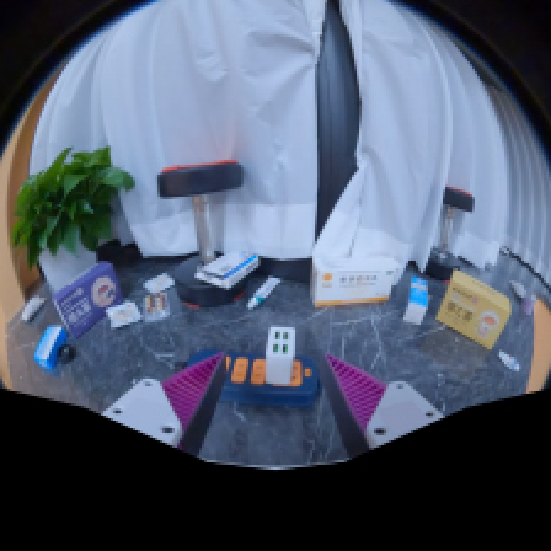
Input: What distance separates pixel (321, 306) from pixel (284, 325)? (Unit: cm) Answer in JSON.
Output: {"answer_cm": 9.1}
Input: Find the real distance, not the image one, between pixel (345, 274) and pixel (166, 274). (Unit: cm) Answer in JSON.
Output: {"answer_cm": 44.6}
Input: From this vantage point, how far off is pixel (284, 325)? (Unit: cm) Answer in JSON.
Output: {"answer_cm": 36.7}
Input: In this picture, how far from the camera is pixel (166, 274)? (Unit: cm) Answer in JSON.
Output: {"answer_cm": 52.5}
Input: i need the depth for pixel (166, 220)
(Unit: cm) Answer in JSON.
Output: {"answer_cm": 47.2}
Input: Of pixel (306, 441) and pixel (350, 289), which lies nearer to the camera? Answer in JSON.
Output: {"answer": "pixel (306, 441)"}
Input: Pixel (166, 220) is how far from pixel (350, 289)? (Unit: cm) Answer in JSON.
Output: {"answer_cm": 45.2}
